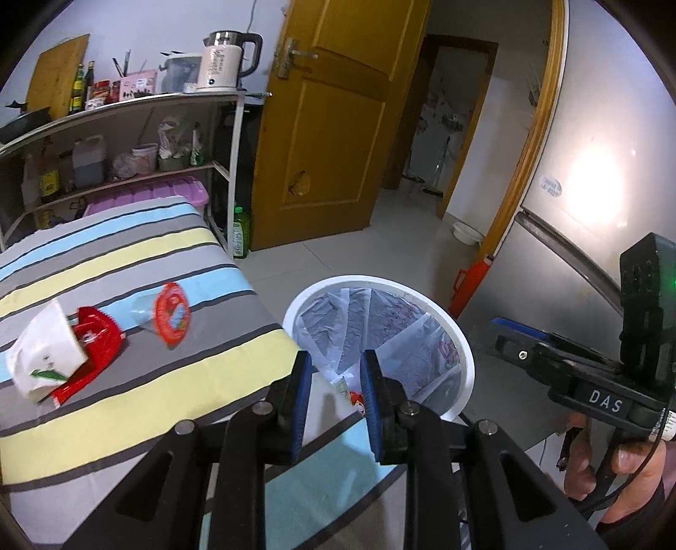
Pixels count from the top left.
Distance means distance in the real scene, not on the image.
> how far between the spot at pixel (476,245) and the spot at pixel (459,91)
2.12 m.
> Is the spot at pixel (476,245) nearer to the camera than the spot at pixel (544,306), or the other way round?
The spot at pixel (544,306).
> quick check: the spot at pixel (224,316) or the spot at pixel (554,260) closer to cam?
The spot at pixel (224,316).
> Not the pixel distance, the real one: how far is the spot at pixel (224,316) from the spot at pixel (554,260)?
0.63 m.
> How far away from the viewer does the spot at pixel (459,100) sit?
2.39 m.
